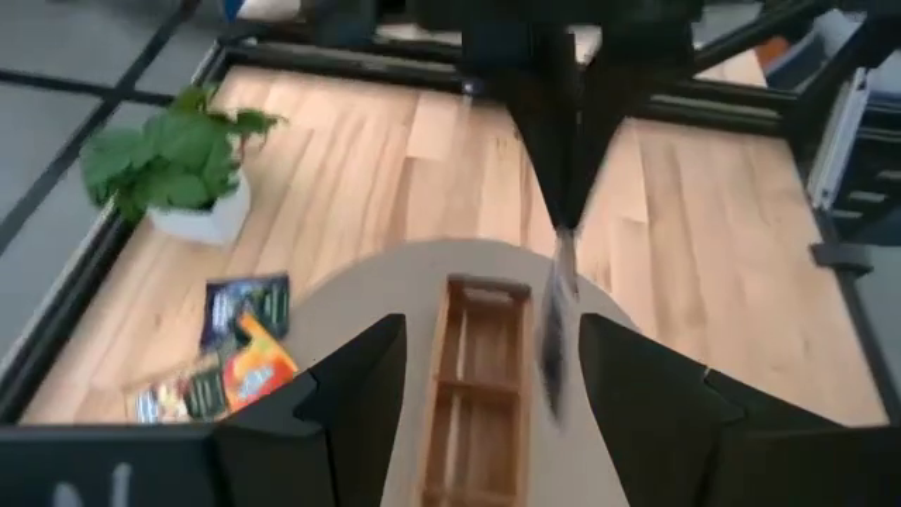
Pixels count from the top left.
Vertical direction in the photo, the dark blue tea packet to the small potted plant: up.
Best lateral move for the gripper to line up with the small potted plant: left.
To reach the horizontal middle of the picture, the dark blue tea packet must slide right.
